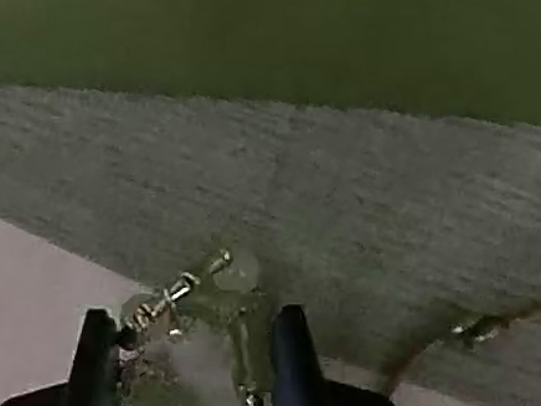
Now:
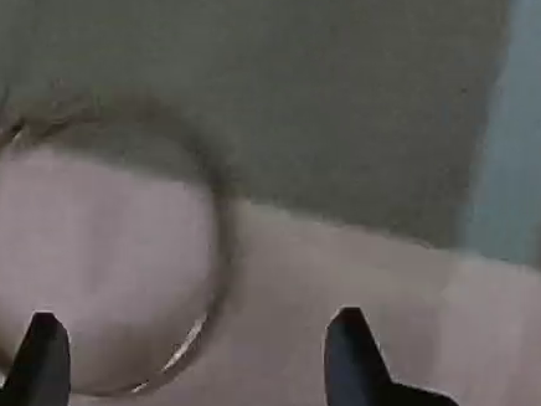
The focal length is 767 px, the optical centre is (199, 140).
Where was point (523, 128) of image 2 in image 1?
out of view
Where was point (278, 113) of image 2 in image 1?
out of view
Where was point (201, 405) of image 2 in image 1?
out of view
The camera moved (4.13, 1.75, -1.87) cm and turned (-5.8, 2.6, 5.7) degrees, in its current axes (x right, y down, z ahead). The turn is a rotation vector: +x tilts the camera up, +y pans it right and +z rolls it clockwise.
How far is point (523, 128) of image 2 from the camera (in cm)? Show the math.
In image 1: out of view, so can't triangulate
Estimated depth ≈ 13.0 cm
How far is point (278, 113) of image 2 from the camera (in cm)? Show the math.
In image 1: out of view, so can't triangulate
Estimated depth ≈ 14.2 cm
